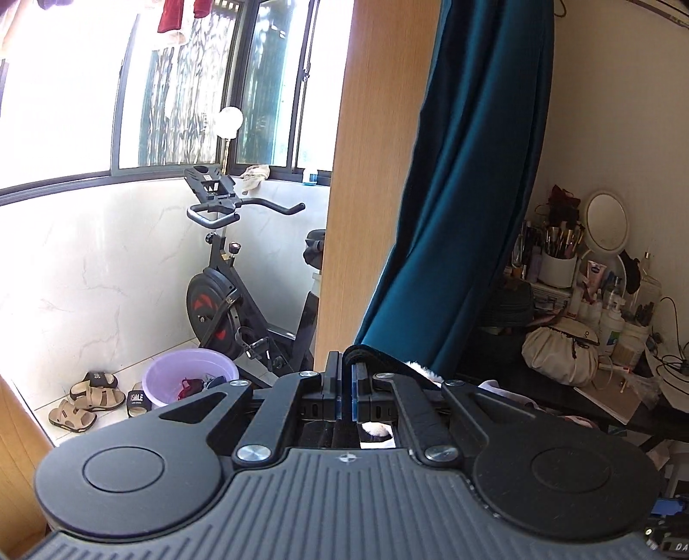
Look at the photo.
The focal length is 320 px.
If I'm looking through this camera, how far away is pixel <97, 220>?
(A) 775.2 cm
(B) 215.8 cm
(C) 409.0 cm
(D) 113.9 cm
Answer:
(D)
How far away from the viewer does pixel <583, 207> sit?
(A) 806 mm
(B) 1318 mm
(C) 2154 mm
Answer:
(A)
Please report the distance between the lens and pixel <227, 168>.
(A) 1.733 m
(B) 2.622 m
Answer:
(A)
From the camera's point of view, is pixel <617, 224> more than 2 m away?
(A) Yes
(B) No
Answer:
(B)
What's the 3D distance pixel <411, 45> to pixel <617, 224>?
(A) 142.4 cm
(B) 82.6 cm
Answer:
(B)
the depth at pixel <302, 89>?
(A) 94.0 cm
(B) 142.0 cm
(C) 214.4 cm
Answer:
(B)
